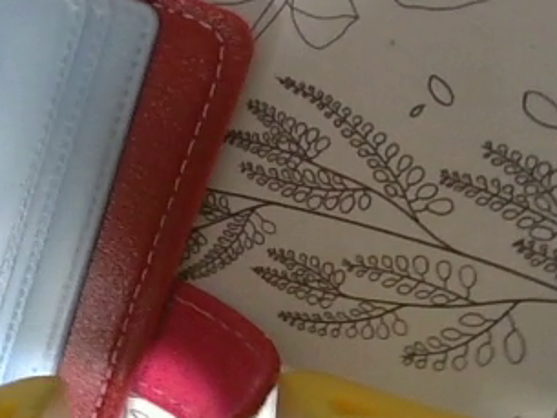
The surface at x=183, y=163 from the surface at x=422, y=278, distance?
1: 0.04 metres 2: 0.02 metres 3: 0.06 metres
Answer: 1
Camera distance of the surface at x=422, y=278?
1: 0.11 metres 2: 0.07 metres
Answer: 1
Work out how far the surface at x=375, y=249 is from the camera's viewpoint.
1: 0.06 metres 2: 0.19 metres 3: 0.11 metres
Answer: 3
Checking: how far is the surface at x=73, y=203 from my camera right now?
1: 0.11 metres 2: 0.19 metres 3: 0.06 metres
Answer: 1
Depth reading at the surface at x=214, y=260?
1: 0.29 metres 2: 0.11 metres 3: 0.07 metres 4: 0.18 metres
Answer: 2
